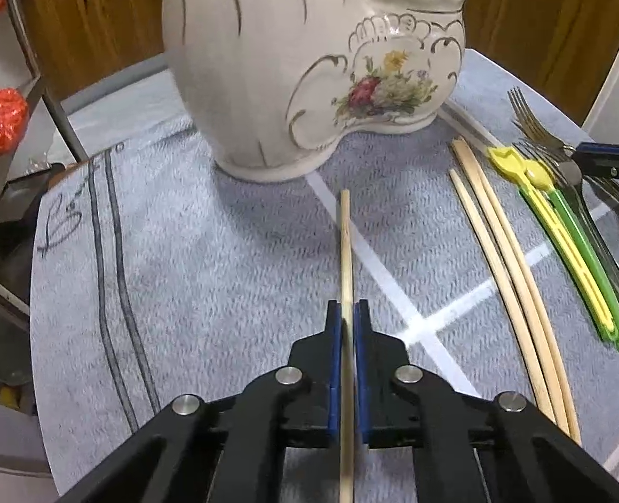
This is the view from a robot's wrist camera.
The scene depth at the surface at 331,126 is 154 millimeters.
The scene depth at the surface at 505,123 is 200 millimeters.
Between the surface at 541,53 and the surface at 90,171, the one more in the foreground is the surface at 90,171.
Between the surface at 431,7 and the surface at 561,416, the one that lies farther from the camera is the surface at 431,7.
Seen from the camera, the surface at 309,123 lies at a depth of 140 millimeters.
